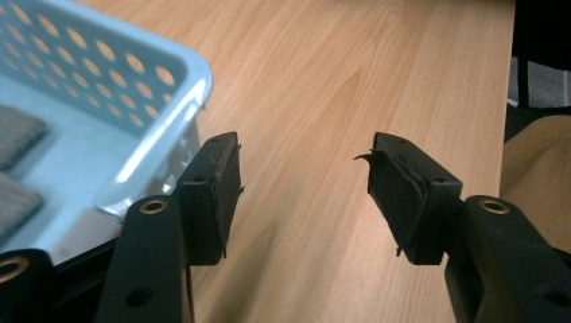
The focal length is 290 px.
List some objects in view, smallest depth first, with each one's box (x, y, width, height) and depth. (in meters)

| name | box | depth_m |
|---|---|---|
| gray cloth | [0, 172, 43, 72] | 0.151 |
| light blue plastic basket | [0, 0, 211, 240] | 0.156 |
| gray cloth | [0, 105, 47, 65] | 0.168 |

